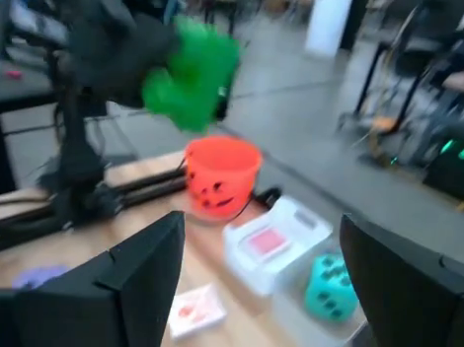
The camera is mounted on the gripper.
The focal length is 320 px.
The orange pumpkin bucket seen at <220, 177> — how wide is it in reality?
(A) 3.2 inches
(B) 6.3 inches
B
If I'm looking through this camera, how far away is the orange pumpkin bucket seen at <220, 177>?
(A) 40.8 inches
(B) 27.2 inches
B
